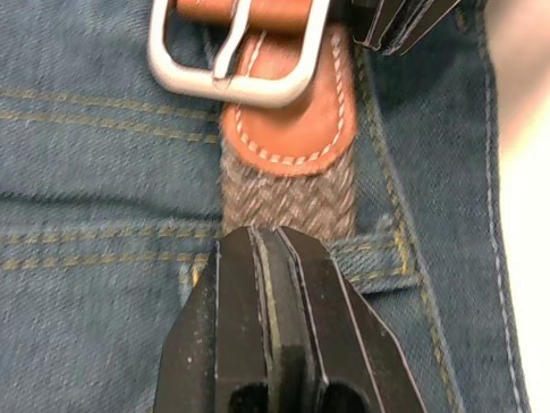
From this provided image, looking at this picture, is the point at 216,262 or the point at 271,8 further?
the point at 271,8

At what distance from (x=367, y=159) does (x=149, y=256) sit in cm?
5.7

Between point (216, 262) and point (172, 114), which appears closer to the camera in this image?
point (216, 262)

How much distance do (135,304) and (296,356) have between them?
46mm

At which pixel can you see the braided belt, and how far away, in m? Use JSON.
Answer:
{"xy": [285, 187], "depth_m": 0.099}

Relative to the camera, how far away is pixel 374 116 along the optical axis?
0.379ft

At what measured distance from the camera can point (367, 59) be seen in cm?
11.8

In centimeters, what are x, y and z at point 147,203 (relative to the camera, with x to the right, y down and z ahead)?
(-2.9, -0.1, 10.1)

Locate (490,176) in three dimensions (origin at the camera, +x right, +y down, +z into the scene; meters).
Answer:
(0.057, -0.008, 0.122)

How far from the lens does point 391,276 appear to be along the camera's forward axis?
0.10 m

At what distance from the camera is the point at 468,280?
0.356 feet

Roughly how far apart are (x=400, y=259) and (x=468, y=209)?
28mm

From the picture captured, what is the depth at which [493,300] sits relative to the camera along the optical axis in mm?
109

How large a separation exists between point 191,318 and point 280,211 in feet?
0.13

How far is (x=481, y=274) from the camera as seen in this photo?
111 millimetres

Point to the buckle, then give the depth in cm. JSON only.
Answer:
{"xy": [244, 24], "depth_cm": 9.9}

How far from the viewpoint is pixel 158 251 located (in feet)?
0.32

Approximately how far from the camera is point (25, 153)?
9.9 cm
